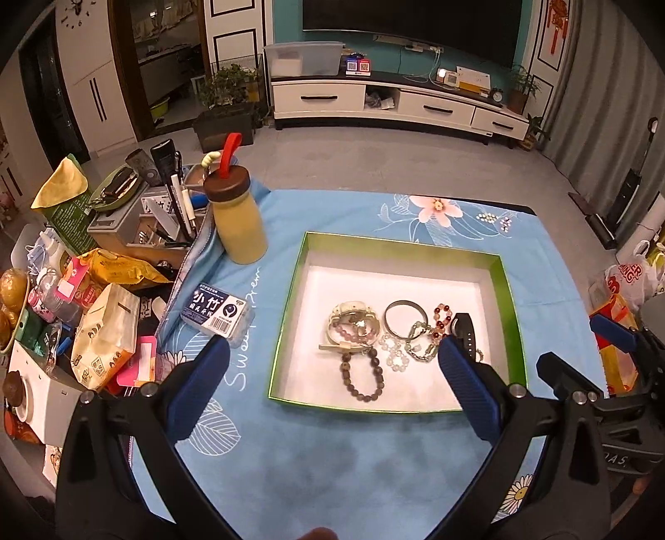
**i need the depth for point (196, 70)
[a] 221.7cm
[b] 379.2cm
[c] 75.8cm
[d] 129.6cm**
a

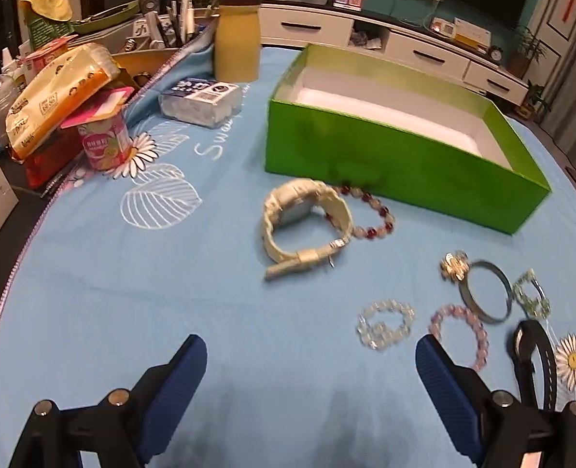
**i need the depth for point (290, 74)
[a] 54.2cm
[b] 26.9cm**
b

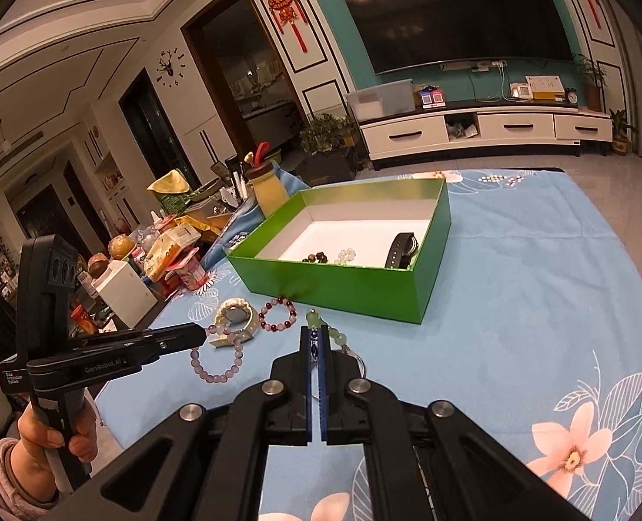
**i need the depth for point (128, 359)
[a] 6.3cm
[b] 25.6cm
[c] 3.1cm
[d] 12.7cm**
d

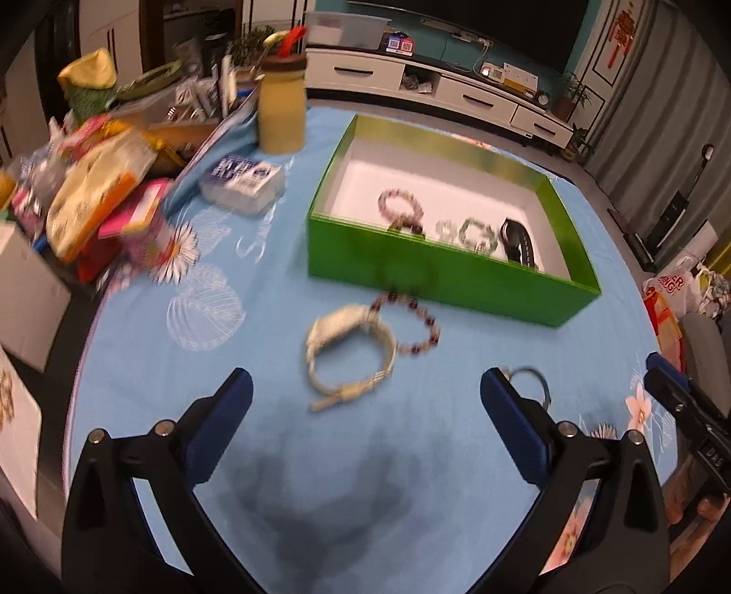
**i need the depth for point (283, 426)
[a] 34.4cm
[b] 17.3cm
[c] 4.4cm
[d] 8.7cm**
b

